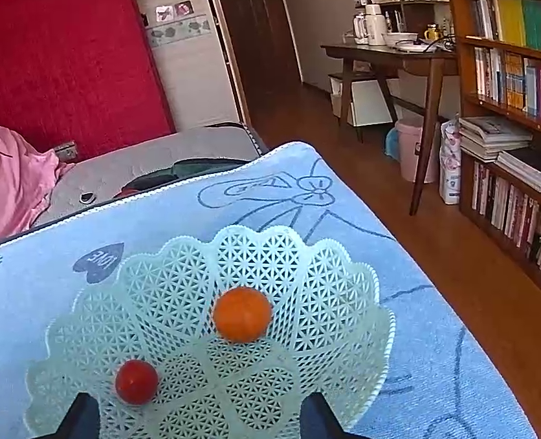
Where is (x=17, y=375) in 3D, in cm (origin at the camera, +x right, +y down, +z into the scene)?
(-21.2, 12.6, 26.8)

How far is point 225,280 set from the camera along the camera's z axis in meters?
0.30

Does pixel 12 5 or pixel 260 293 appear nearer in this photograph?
pixel 260 293

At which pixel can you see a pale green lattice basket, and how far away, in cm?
[305,291], 27.0 cm

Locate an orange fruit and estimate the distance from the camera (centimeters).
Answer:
[241,315], 25.2 centimeters

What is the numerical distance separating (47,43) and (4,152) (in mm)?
1359

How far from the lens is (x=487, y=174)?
160.8 centimetres

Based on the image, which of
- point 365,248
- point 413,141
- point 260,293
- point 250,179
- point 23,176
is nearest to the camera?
point 260,293

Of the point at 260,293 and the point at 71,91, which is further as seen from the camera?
the point at 71,91

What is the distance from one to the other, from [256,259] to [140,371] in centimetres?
11.8

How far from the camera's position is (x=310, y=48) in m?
4.53

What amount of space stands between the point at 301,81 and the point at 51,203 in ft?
14.26

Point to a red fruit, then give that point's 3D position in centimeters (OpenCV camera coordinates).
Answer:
[136, 382], at (-8.2, 10.0, 22.1)

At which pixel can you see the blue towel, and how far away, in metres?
[428, 343], 0.249 metres

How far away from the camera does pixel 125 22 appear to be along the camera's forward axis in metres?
2.62

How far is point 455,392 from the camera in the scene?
0.694ft

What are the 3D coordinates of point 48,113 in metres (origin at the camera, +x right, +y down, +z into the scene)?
(-1.699, -0.930, 2.753)

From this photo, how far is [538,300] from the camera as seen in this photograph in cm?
120.5

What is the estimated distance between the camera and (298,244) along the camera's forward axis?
0.920ft

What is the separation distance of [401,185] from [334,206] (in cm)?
185.5

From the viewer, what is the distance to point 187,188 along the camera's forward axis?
52.6 centimetres
